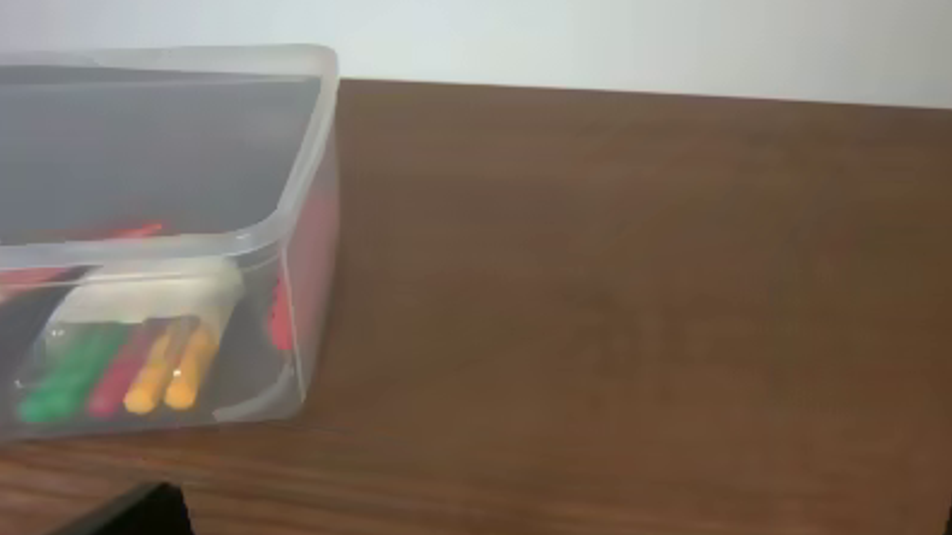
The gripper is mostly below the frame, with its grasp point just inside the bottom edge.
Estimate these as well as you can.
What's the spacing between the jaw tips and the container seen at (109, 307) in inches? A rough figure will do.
9
